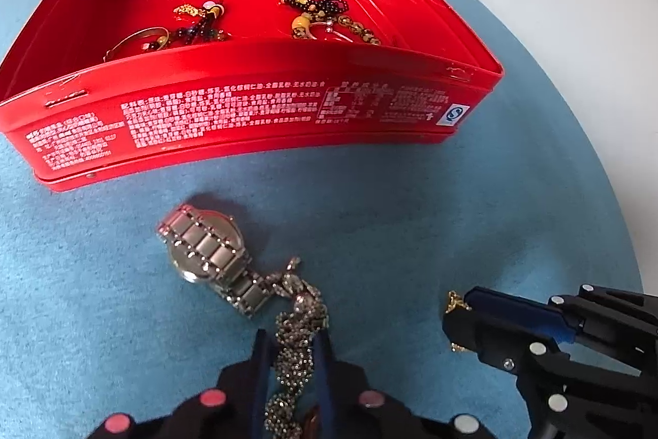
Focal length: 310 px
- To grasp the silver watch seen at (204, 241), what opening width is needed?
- around 2.7 cm
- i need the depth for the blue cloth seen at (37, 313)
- around 10.4 cm
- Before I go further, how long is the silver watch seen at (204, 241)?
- around 5.2 cm
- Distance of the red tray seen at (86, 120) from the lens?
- around 8.8 cm
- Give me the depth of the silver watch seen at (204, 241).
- around 11.6 cm
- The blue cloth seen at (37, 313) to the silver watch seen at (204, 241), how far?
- around 8.6 cm
